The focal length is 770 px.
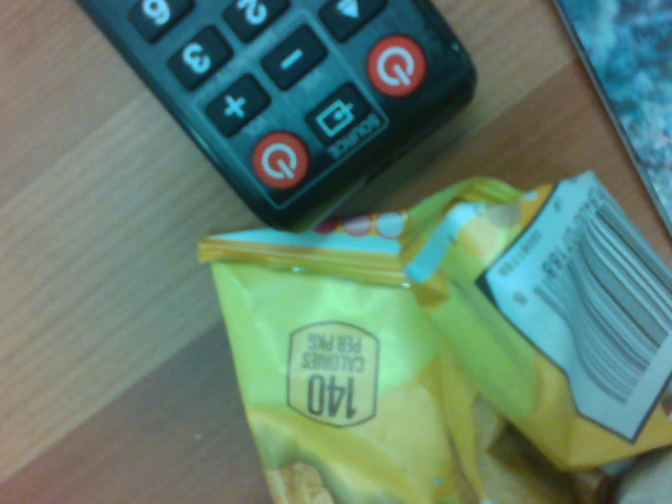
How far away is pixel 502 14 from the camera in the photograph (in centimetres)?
12.3

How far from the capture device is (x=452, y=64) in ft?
0.36

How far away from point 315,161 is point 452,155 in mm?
27

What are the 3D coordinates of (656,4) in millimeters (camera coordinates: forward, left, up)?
(119, -49, 38)

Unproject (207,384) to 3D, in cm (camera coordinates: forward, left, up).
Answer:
(13.9, 2.3, -2.4)

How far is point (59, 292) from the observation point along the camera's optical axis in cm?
13.7

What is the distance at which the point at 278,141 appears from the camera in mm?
112

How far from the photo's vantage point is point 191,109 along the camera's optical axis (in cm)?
11.2

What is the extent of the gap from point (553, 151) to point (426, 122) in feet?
0.09

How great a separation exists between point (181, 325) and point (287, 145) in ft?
0.14

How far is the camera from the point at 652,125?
123 millimetres

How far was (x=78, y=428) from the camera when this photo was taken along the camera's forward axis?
0.469 feet

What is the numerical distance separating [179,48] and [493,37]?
0.163ft

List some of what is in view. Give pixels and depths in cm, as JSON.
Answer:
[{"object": "remote", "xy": [292, 56], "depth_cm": 11.0}]

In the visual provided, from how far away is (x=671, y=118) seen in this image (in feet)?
0.40
